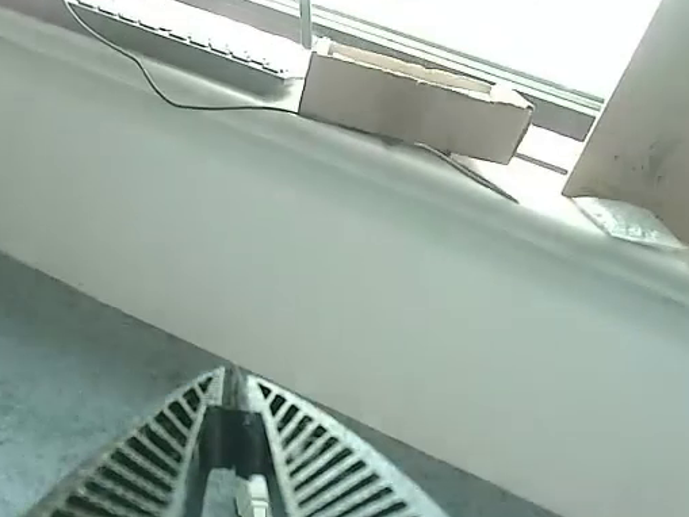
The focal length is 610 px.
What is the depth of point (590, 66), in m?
0.622
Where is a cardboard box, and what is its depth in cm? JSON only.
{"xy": [409, 100], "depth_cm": 45.9}
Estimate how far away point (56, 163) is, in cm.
61.9
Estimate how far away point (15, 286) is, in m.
0.613
